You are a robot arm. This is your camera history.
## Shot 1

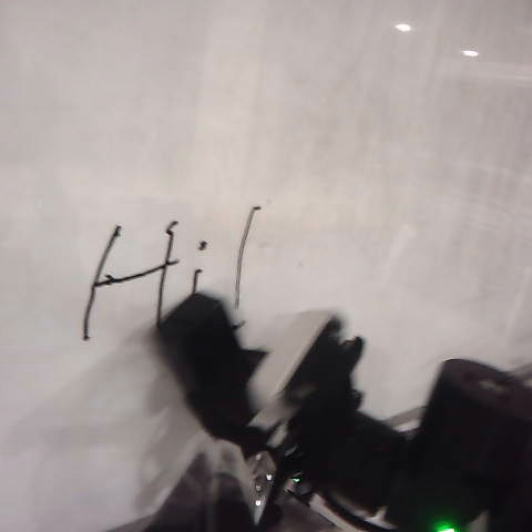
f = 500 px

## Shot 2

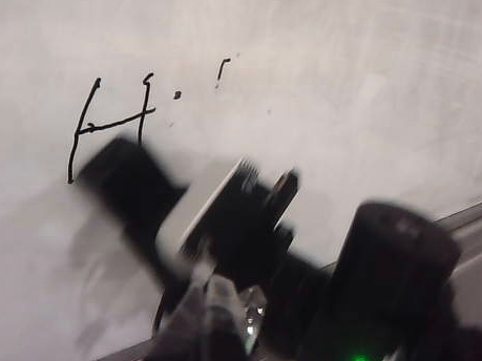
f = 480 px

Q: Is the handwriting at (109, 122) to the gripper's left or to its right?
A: Left, no doubt.
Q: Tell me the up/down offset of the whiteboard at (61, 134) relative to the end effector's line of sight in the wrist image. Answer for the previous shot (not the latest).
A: Estimate: 0.6 cm up.
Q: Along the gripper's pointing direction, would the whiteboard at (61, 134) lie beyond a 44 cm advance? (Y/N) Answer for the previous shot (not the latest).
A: N
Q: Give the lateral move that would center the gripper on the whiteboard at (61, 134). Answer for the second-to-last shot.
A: Close to 10.5 cm left.
